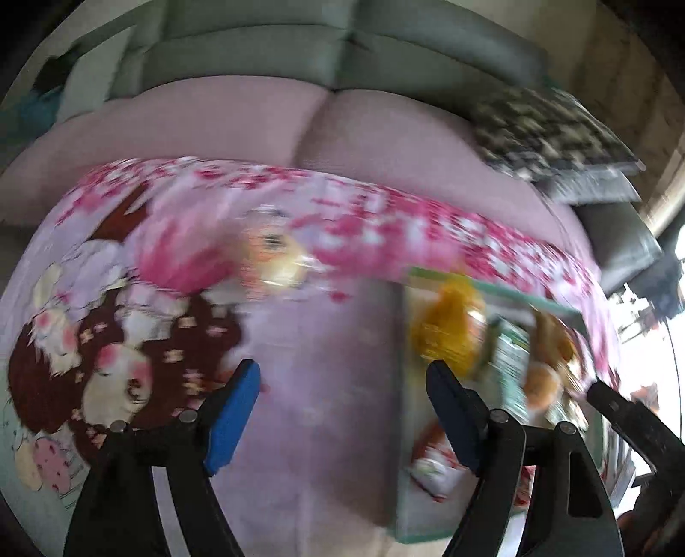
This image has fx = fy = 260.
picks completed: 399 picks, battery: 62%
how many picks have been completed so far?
399 picks
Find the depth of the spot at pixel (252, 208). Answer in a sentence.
The depth at the spot at pixel (252, 208) is 10.7 inches.
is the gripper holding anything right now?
no, nothing
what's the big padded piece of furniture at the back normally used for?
sitting or lounging on
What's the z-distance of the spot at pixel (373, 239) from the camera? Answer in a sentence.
The spot at pixel (373, 239) appears at a camera distance of 11.0 inches.
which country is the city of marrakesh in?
morocco
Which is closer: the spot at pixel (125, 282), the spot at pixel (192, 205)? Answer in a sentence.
Looking at the spot at pixel (125, 282) and the spot at pixel (192, 205), what sits nearer the lens is the spot at pixel (125, 282).
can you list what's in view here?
there's a sofa with cushions, a table with a pink flowery cartoon cloth, a wrapped snack, a box of assorted packets and some black gripper fingers.
